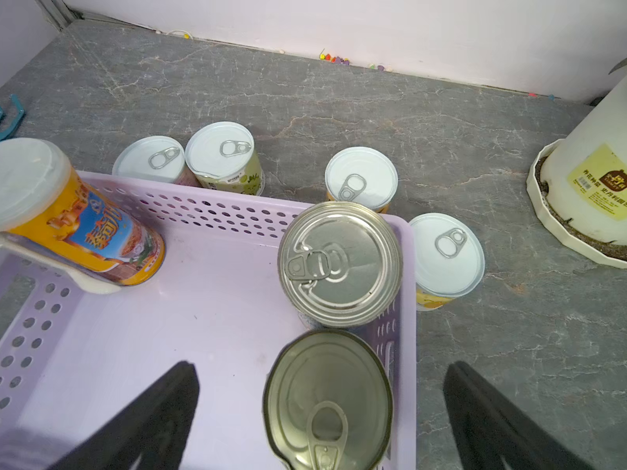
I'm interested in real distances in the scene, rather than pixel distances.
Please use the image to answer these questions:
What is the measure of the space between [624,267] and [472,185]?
170 millimetres

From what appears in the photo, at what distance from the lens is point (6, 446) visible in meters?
0.237

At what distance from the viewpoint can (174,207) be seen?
27.2 centimetres

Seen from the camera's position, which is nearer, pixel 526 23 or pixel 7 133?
pixel 526 23

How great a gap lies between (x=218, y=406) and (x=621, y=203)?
0.423 metres

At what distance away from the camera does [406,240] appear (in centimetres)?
21.5

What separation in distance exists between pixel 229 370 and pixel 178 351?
0.054 meters

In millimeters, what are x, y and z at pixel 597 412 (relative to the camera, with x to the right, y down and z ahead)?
(255, 148, 235)

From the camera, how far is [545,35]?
1.116 feet

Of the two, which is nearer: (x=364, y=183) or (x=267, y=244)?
(x=364, y=183)

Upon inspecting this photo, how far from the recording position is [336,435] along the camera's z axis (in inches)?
5.71

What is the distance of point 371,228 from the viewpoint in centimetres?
18.2

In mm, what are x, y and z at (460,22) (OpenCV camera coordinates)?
(203, -275, 354)

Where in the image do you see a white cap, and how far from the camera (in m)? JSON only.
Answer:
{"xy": [9, 182], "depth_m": 0.171}

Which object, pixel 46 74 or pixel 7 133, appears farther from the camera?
pixel 46 74

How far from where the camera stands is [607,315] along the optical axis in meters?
0.268

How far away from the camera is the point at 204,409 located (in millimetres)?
242

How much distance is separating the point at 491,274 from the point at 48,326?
0.457 metres
